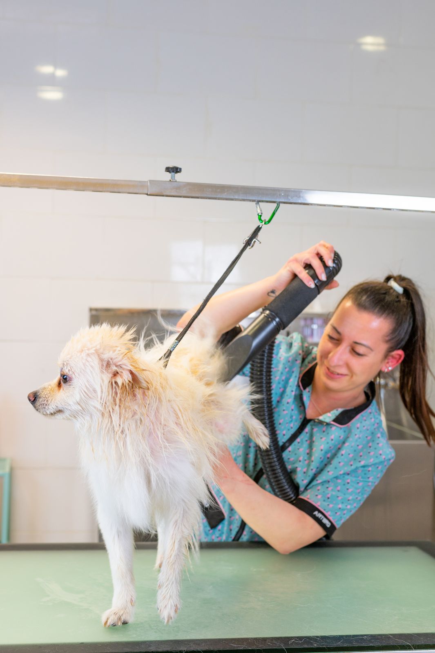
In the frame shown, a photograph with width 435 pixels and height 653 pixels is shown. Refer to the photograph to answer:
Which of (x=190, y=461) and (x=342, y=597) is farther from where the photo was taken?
(x=342, y=597)

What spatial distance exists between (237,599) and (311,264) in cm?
63

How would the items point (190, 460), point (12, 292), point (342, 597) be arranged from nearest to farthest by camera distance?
1. point (190, 460)
2. point (342, 597)
3. point (12, 292)

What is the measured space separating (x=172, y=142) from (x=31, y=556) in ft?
6.70

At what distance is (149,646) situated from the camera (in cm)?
87

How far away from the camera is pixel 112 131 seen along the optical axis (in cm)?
273

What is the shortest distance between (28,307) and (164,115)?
1.09m

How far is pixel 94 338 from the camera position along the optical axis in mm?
868

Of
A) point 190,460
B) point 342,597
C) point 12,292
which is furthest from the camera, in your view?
point 12,292

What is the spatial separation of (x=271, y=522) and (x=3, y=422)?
5.27 ft

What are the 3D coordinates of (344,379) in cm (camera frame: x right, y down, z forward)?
(33, 14, 150)

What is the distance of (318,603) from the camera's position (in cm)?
106

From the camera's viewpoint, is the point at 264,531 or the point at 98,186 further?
the point at 264,531

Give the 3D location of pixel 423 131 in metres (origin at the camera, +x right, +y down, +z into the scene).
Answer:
(1.03, -0.98, 2.93)

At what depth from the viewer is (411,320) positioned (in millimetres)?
1522

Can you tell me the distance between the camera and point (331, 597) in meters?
1.09

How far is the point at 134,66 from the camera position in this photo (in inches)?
107

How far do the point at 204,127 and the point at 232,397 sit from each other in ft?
6.83

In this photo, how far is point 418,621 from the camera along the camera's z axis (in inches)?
39.9

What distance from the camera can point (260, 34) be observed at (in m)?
2.79

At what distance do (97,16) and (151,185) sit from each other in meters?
2.03

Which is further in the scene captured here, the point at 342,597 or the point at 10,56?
the point at 10,56

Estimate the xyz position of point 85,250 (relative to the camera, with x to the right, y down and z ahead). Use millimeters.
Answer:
(-604, -348, 2697)
